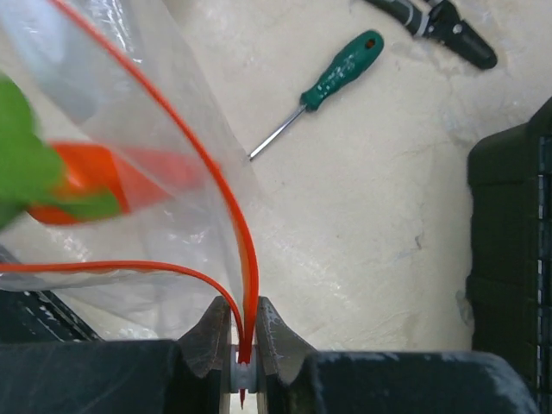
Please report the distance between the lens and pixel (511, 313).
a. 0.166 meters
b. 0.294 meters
b
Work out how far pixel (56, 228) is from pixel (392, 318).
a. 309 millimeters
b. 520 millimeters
a
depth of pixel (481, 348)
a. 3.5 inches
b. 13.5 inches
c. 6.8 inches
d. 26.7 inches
b
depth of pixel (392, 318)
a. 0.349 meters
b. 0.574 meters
a
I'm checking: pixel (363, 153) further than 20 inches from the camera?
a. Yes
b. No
b
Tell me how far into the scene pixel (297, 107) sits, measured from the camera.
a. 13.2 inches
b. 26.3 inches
a
